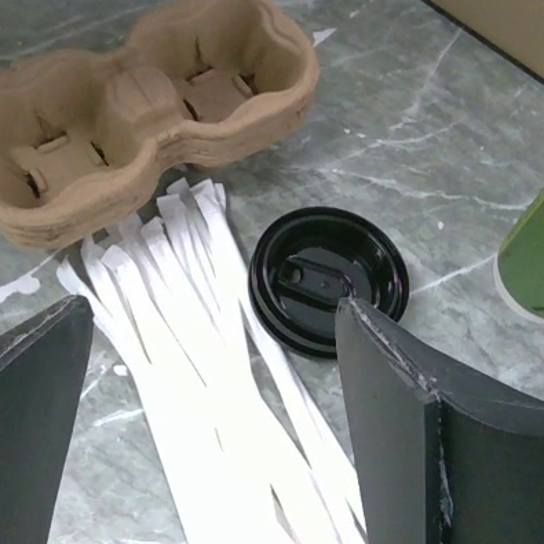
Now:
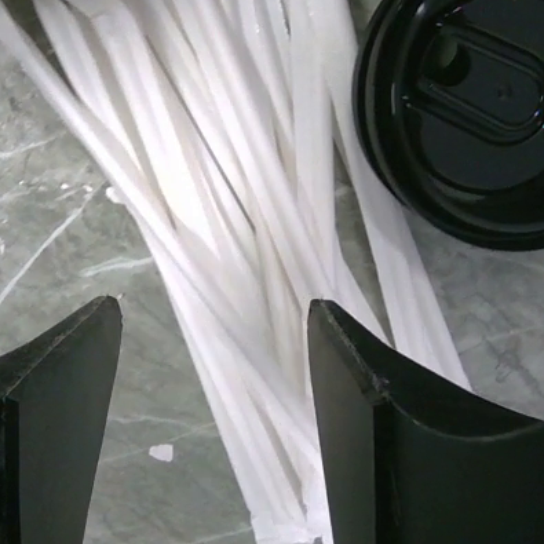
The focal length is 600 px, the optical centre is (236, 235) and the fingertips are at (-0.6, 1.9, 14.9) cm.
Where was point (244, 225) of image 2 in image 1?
[199, 382]
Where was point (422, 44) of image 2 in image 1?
[278, 264]
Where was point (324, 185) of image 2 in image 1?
[244, 355]
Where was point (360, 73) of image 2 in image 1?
[250, 281]
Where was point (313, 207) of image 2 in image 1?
[240, 366]
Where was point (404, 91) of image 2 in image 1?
[272, 284]
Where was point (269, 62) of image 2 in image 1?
[206, 291]
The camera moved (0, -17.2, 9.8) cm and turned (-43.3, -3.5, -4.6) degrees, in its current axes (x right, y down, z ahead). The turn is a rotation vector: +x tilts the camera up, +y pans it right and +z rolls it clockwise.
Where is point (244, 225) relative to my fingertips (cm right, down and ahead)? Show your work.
In image 1: (199, 382)
Lens distortion: small
Corrected for the turn = (199, 382) rotated by (43.3, 3.5, 4.6) degrees = (243, -107)
Parallax in y = -107 - 225 = -332 px
Pixels from centre = -107 - 235 = -342 px
Depth = (focal length × move down - pixels from centre × move ahead) / parallax = (600 × (-17.2) - (-342) × 9.8) / (-332) = (-10320 - (-3351.6)) / (-332) = -6968.4 / (-332) = 21.0 cm
Right of the camera = (x - centre x) × depth / focal length = (244 - 236) × 21.0 / 600 = 0.3 cm
Down from the camera = (y - centre y) × depth / focal length = (225 - 235) × 21.0 / 600 = -0.3 cm
Offset = (right, down, depth) - fingertips = (0.3, -0.3, 21.0) - (-0.6, 1.9, 14.9) = (0.9, -2.2, 6.1) cm
Is that point where the fingertips would close? no
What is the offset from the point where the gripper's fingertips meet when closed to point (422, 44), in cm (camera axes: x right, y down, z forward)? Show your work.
In image 1: (278, 264)
Lens distortion: small
Corrected for the turn = (278, 264) rotated by (43.3, 3.5, 4.6) degrees = (356, -272)
Parallax in y = -272 - 44 = -316 px
Pixels from centre = -272 - 235 = -507 px
Depth = (focal length × move down - pixels from centre × move ahead) / parallax = (600 × (-17.2) - (-507) × 9.8) / (-316) = (-10320 - (-4968.6)) / (-316) = -5351.4 / (-316) = 16.9 cm
Right of the camera = (x - centre x) × depth / focal length = (422 - 236) × 16.9 / 600 = 5.2 cm
Down from the camera = (y - centre y) × depth / focal length = (44 - 235) × 16.9 / 600 = -5.4 cm
Offset = (right, down, depth) - fingertips = (5.2, -5.4, 16.9) - (-0.6, 1.9, 14.9) = (5.8, -7.3, 2.0) cm
Is that point where the fingertips would close? no
